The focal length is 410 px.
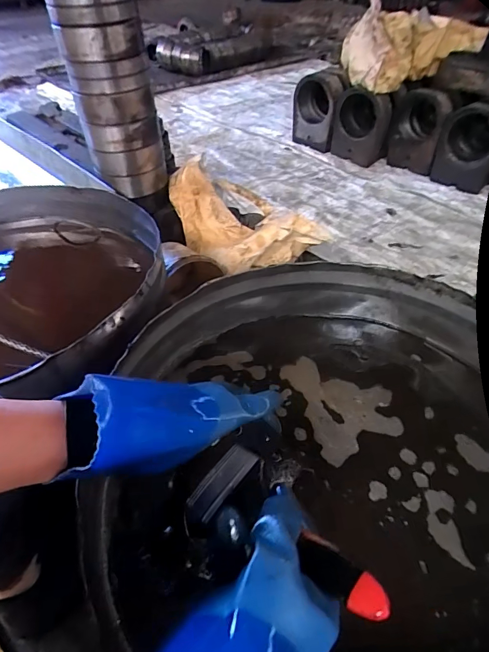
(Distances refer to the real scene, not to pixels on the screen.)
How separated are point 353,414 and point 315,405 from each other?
0.163 ft

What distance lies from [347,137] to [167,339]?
3.863ft

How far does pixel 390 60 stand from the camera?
3.959 ft

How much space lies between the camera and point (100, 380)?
0.27 m

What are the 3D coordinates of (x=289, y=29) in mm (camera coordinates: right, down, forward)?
(255, -1667, 2315)

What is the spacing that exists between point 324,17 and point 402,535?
277.1 centimetres

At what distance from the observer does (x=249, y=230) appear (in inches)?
39.84

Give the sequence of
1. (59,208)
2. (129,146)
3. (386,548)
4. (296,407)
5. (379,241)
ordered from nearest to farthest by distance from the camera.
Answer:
(386,548), (296,407), (59,208), (129,146), (379,241)

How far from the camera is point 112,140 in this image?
922 millimetres

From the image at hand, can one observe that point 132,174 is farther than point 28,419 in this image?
Yes

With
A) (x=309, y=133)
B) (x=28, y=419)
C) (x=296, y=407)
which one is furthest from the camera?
(x=309, y=133)

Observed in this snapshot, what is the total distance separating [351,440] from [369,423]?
0.04 metres

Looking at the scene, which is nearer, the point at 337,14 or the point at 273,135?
the point at 273,135

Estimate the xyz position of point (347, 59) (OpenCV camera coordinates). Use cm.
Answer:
(32.4, -83.8, 129.6)

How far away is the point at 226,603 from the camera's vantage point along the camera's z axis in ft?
0.75

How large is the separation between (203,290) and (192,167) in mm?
531

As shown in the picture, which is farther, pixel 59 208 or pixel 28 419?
pixel 59 208

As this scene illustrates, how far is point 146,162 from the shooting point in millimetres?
979

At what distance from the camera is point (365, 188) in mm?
1353

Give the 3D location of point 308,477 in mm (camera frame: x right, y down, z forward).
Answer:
(74, 176, 477)

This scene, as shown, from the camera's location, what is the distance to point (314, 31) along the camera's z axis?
7.784 ft

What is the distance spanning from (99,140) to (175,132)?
0.83 meters

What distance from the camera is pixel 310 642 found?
22.7 cm
